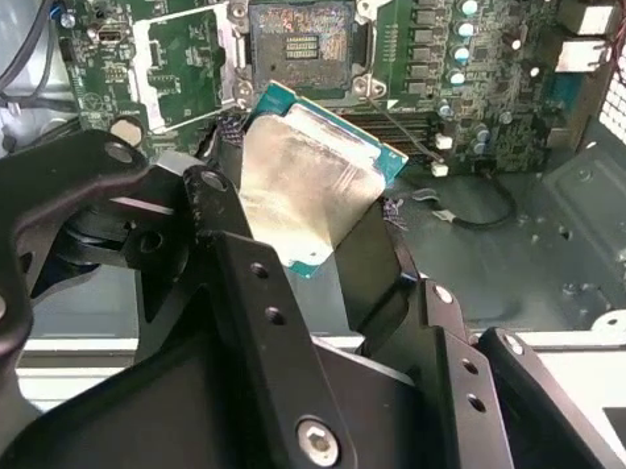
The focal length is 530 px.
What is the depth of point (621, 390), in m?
0.248
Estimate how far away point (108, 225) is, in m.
0.103
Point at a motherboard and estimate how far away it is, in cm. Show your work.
Position in the image: (447, 25)
Opposite edges: (59, 39), (608, 39)
Size in the image = 608 − 59 = 549 px
Physical size ≈ 30.3 cm
Depth = focal length × physical size / size in the image = 530 × 30.3 / 549 = 29.3 cm
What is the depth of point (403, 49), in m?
0.305
